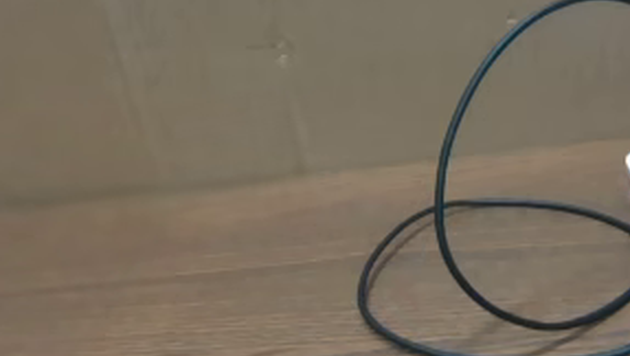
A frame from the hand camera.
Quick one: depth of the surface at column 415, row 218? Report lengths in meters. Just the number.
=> 0.534
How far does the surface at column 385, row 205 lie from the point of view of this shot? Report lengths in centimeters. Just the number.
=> 57.0
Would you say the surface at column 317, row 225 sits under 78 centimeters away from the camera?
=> Yes.
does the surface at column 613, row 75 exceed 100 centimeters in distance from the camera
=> No.
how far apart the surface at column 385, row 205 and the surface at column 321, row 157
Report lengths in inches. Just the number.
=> 4.2
